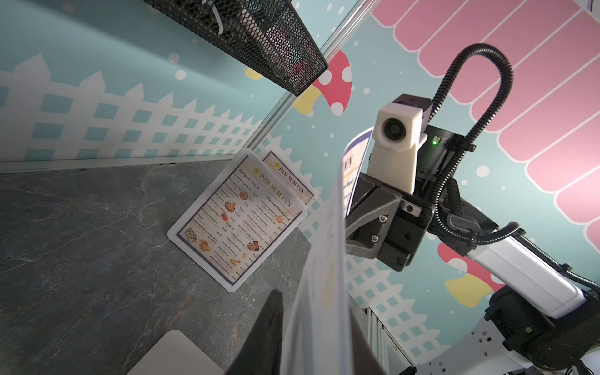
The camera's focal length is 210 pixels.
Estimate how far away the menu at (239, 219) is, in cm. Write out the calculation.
Actual span ~ 21.7 cm
Edge pixels: (200, 264), (277, 178)
Span in pixels = sqrt((277 - 200)**2 + (264 - 178)**2) = 115 px
Depth = focal length * actual span / span in pixels = 210 * 21.7 / 115 = 39.6 cm
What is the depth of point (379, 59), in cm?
66.8
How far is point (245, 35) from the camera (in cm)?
23.5
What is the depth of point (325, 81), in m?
0.732
